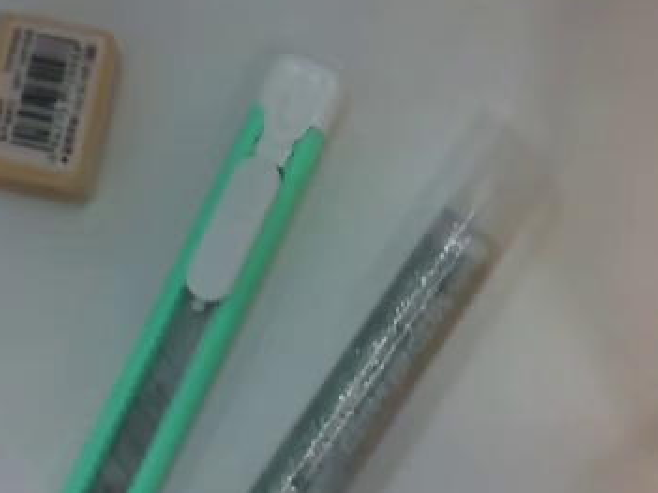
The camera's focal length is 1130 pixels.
1. How much distance separates the camera from the spot at (201,482)?
0.208 m.
2. What distance is the spot at (332,304) from the camera at?
0.217 m.
3. How far away from the viewer does the spot at (452,289) sit?
0.219 m.
